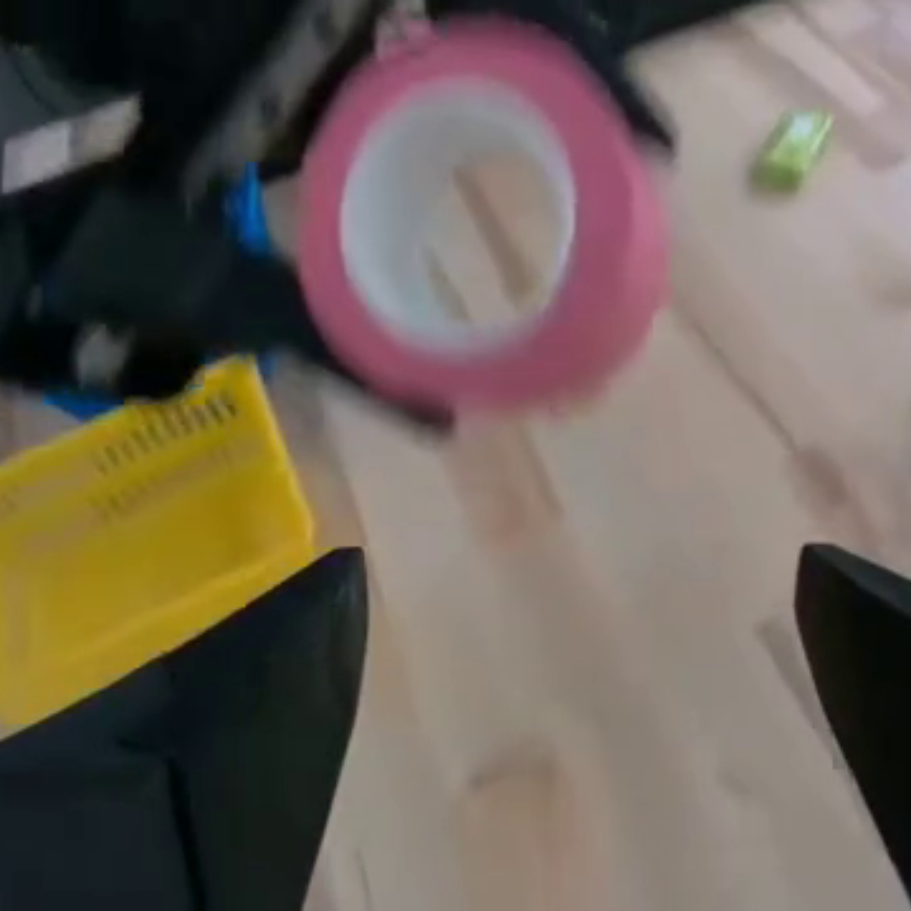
1. Is the pink tape roll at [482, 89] still farther away than 100 mm along the line the tool tip is pointing? Return a boolean.
false
2. Left of the end effector or right of it, where's the pink tape roll?
left
3. how about the pink tape roll, up or down from the gripper axis in the gripper cam?
up
